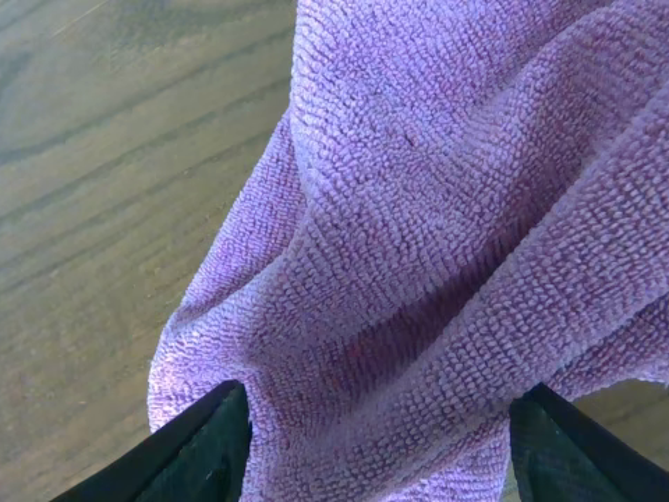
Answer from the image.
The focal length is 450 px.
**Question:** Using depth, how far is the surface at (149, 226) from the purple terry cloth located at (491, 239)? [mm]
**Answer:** ~123 mm.

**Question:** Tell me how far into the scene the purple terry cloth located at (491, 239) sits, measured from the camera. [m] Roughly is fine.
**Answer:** ~0.09 m.

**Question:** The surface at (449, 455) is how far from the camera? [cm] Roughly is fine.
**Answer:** ~9 cm.

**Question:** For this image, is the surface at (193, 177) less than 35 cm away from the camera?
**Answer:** Yes.

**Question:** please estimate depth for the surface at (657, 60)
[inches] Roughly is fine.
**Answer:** ~3 in.

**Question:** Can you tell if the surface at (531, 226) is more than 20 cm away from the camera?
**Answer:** No.

